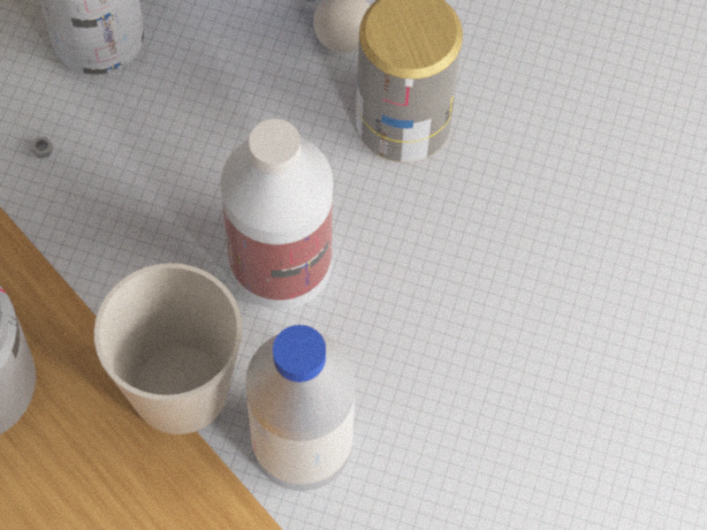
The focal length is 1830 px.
Based on this photo, what's the distance between point [93, 97] and the ball at pixel [339, 23]? A rough figure will do.
Answer: 0.18 m
Based on this photo, what's the distance between the cup at pixel [171, 344] and the bottle at pixel [277, 216]? A rough figure will do.
Answer: 0.14 m
Based on this photo, what's the distance between the nut at pixel [40, 142] and point [342, 165]? A rough figure will do.
Answer: 0.21 m
Based on this photo, what's the distance between point [254, 435] and point [207, 367]? A rough figure will do.
Answer: 0.09 m
Based on this photo, what's the distance between point [214, 413] and point [117, 340]? A rough figure will do.
Answer: 0.08 m
How far is the cup at pixel [171, 344] from where the picture was taken? A rough figure will do.
Answer: 1.19 m
what is distance of the bottle at pixel [277, 216] to the camera
A rough figure will do.
Answer: 1.10 m
How far away does the ball at pixel [339, 23] sit from the point where this was shot? A rough figure will do.
Answer: 1.26 m
